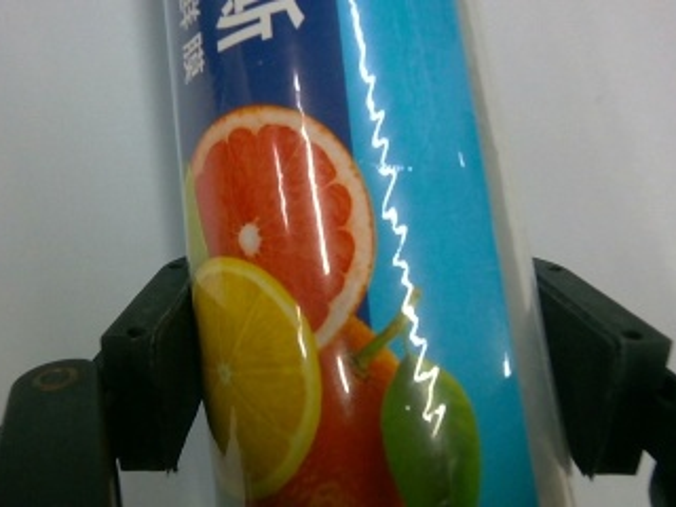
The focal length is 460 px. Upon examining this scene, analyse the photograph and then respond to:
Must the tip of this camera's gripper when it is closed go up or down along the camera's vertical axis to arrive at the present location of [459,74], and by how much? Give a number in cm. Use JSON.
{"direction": "up", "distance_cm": 2.9}

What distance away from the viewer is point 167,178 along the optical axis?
0.368 feet

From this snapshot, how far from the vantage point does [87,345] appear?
103mm

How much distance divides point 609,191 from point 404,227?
0.11m

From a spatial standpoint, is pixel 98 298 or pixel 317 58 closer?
pixel 317 58

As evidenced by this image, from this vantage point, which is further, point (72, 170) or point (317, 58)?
point (72, 170)

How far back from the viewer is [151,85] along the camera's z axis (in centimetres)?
11.4

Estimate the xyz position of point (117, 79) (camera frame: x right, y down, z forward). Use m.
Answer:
(-0.056, -0.044, 0.113)

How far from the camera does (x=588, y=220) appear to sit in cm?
13.6

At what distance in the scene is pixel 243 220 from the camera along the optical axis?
0.06 m

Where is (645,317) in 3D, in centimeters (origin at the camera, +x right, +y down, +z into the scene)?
(8.8, 1.9, 13.6)

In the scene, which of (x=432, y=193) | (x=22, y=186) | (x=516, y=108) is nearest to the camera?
(x=432, y=193)

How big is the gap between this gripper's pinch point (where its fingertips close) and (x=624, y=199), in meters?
0.09

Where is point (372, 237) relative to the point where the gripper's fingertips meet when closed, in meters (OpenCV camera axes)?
(0.000, -0.008, -0.060)

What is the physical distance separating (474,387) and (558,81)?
0.12 metres

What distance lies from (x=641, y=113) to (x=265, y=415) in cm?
15.1

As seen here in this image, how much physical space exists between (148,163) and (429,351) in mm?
89

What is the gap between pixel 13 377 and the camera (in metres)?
0.10

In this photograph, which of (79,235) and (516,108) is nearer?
(79,235)

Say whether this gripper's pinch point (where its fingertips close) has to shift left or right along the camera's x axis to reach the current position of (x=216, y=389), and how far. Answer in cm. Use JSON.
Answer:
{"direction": "left", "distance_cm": 2.0}

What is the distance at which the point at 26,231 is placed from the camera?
0.339 feet

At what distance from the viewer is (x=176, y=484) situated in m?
0.09

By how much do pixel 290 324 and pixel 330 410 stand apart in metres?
0.01

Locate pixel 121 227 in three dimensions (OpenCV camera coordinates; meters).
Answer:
(-0.052, -0.006, 0.108)

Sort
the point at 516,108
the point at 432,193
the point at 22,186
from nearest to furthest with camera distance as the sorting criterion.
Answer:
1. the point at 432,193
2. the point at 22,186
3. the point at 516,108

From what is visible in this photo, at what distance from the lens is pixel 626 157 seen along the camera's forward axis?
142 mm

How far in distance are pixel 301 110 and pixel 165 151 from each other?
7.0cm
